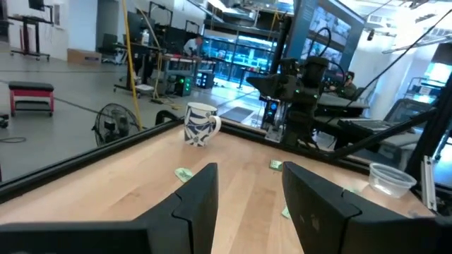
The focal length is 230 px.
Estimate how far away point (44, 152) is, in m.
2.003
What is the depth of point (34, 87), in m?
2.564
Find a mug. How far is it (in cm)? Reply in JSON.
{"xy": [203, 122], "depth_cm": 60.0}
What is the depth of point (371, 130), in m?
0.995
